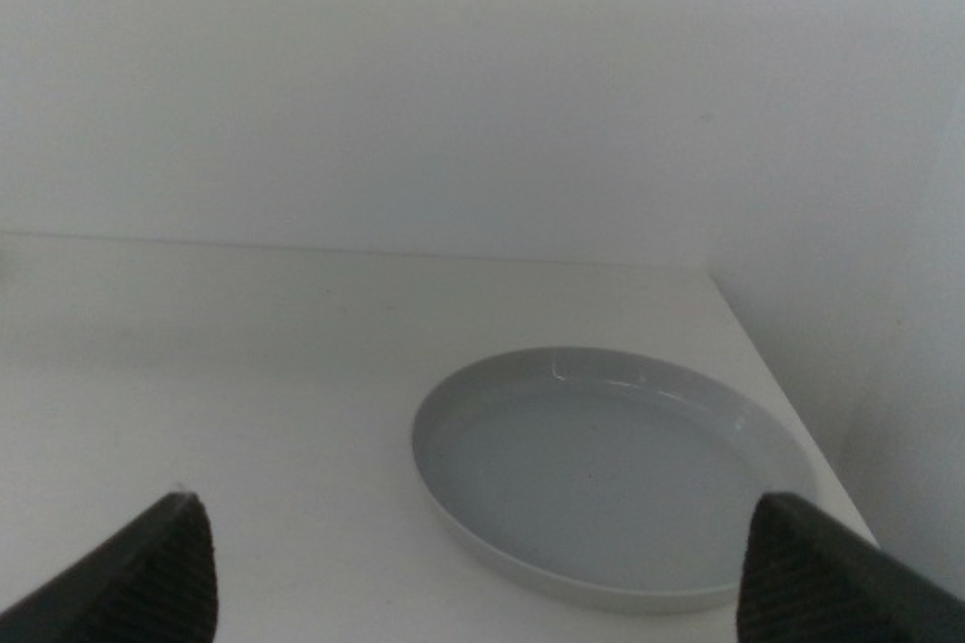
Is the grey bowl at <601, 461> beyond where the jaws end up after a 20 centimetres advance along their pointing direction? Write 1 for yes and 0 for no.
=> 1
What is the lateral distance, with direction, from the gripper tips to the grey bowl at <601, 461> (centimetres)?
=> right by 7.4
